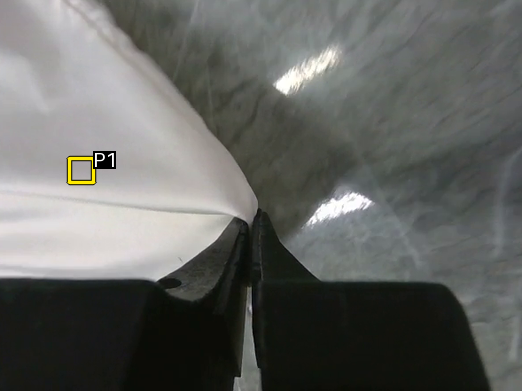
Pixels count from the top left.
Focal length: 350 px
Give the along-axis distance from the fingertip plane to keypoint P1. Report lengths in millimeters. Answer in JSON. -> {"answer_mm": 71}
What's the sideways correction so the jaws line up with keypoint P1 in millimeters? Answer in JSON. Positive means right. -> {"right_mm": -120}
